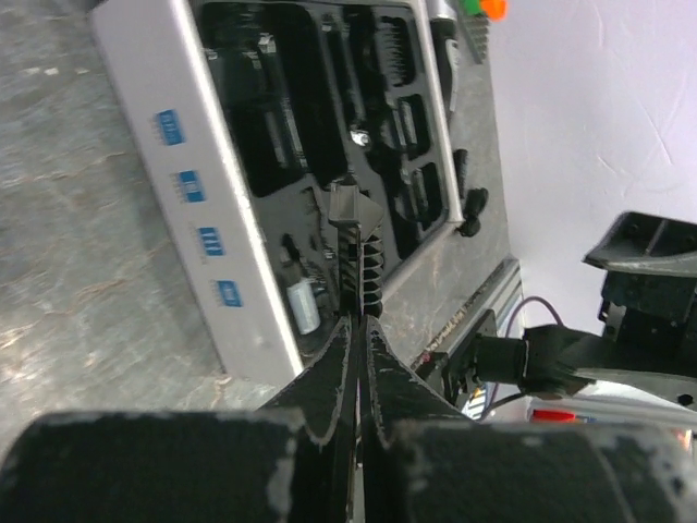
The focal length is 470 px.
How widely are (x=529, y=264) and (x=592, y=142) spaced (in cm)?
24.0

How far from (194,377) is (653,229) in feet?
0.937

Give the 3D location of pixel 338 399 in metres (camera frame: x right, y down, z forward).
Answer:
(-0.002, 0.023, 0.080)

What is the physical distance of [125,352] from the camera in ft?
0.785

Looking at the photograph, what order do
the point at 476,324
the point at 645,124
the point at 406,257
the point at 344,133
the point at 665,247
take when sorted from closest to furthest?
the point at 665,247
the point at 344,133
the point at 406,257
the point at 476,324
the point at 645,124

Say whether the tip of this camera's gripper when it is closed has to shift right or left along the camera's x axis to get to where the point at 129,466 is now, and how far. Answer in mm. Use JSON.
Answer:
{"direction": "left", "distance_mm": 18}

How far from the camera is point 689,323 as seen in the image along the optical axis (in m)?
0.273

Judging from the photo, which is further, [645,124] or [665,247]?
[645,124]

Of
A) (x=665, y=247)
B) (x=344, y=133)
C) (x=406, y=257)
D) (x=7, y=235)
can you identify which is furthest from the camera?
(x=406, y=257)

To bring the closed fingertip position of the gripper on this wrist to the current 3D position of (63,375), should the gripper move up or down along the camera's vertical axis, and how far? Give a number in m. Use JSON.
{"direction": "down", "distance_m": 0.032}

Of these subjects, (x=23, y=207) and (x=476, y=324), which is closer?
(x=23, y=207)

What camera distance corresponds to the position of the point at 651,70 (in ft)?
2.253

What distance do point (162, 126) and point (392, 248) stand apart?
191mm

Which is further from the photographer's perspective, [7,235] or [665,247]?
[665,247]

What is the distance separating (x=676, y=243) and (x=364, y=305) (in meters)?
0.230

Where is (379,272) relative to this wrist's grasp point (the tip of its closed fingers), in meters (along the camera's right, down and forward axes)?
(0.006, -0.015, -0.003)

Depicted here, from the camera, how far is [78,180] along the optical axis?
0.729ft

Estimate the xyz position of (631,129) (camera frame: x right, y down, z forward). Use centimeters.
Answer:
(44.5, -20.9, 72.3)

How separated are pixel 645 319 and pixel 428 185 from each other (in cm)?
20.3

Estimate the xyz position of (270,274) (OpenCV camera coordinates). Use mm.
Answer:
(-39, 6, 237)

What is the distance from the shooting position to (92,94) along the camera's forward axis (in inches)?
8.96

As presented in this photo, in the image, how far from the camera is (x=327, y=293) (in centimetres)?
29.1

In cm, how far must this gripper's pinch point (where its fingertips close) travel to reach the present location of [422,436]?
11.5

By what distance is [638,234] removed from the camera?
11.05 inches

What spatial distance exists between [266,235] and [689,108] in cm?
73.0

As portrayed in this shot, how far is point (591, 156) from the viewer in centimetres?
76.4

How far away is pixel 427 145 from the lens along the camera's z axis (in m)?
0.415
